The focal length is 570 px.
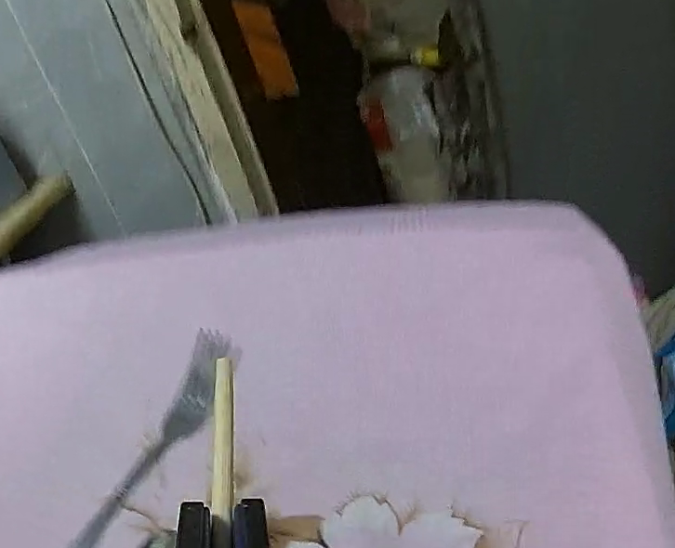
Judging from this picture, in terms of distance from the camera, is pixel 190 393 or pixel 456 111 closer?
pixel 190 393

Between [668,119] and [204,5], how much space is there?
2.611ft

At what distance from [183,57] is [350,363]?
1.584 ft

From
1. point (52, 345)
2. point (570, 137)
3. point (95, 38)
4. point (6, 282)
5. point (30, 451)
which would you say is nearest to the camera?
point (30, 451)

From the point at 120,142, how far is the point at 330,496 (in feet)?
1.963

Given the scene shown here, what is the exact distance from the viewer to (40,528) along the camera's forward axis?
24.2cm

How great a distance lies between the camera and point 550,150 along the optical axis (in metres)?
0.973

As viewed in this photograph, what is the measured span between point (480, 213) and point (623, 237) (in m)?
0.823

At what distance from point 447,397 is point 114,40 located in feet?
1.887

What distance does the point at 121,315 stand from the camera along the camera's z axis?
13.98 inches

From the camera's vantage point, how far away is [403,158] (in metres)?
1.565

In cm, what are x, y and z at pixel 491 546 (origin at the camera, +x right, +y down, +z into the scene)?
(6.3, 9.9, 19.6)

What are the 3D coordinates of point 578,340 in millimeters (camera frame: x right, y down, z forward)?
(121, 28, 266)

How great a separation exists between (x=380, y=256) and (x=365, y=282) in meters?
0.022

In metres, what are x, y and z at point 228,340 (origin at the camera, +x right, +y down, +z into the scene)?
(-0.063, 0.039, 0.327)

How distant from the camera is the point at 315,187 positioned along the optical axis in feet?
4.780

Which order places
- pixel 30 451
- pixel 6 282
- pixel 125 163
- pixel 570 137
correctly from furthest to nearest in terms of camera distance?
pixel 570 137
pixel 125 163
pixel 6 282
pixel 30 451

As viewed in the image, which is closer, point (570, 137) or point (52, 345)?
point (52, 345)

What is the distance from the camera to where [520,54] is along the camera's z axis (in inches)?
34.54

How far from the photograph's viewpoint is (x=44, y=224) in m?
0.782

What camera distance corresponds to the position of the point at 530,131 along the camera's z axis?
95.8 centimetres

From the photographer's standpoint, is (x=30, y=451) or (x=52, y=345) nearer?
(x=30, y=451)

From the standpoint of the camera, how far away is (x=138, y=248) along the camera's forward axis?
42.1cm
